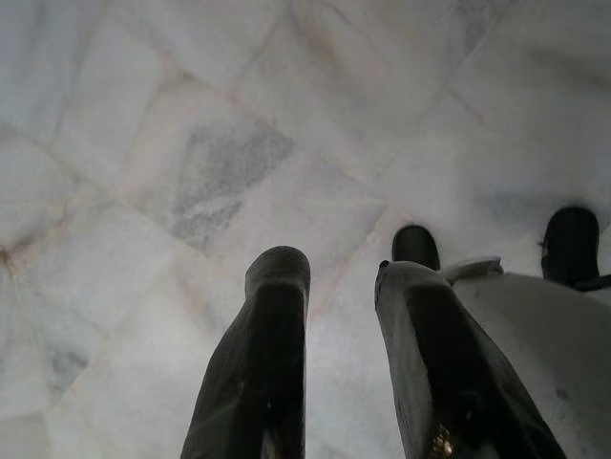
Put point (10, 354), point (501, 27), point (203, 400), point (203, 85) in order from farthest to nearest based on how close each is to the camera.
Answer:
point (10, 354) → point (203, 85) → point (501, 27) → point (203, 400)

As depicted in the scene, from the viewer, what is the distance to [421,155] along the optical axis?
1.988 ft

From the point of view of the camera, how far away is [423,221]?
61.4 cm

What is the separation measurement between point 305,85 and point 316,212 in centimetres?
20.7

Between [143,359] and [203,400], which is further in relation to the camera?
[143,359]

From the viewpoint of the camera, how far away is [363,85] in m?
0.609

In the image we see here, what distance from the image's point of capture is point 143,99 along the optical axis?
665mm

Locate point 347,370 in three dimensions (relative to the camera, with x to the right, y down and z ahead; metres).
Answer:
(0.065, 0.238, 0.648)

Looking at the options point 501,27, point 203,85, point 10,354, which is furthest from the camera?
point 10,354

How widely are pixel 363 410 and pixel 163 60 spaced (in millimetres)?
687

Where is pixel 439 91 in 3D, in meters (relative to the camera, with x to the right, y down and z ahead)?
(0.204, -0.214, 0.594)

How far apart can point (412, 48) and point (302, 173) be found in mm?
260

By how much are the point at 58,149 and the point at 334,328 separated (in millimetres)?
592

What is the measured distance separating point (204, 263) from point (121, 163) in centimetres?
23.3

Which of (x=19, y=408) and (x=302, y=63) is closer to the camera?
(x=302, y=63)

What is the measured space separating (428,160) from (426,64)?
147 millimetres

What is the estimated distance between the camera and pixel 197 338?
68.6 cm

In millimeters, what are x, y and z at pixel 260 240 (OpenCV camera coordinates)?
(-82, 19, 655)

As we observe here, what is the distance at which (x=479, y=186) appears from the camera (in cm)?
59.8

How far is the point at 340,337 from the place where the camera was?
2.121 feet

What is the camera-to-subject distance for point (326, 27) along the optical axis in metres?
0.611

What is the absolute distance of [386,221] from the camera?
62.2 cm
